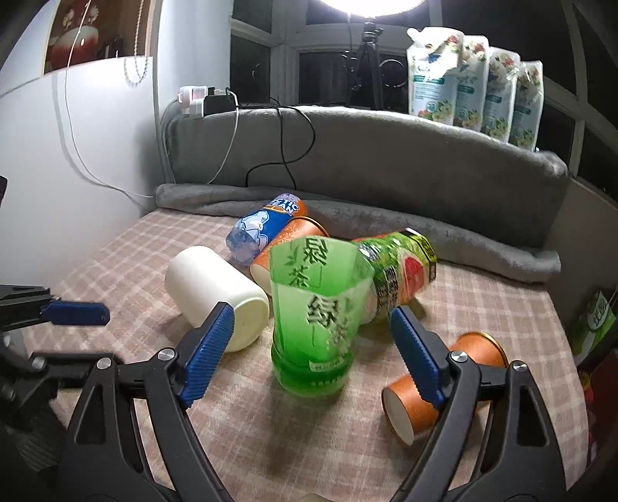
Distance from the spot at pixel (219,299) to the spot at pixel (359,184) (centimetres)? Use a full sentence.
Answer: The Euclidean distance from the spot at pixel (359,184) to the spot at pixel (219,299) measures 28.2 cm.
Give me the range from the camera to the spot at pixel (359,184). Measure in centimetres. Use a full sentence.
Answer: Along the camera's viewing axis, the spot at pixel (359,184) is 36.7 cm out.
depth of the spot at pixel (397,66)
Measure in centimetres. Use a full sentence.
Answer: In this image, the depth of the spot at pixel (397,66) is roughly 118.5 cm.
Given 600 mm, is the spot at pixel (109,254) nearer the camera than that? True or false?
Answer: True.
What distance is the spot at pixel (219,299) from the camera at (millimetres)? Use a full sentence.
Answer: In camera coordinates, the spot at pixel (219,299) has a depth of 174 mm.
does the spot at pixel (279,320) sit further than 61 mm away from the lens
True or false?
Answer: True.
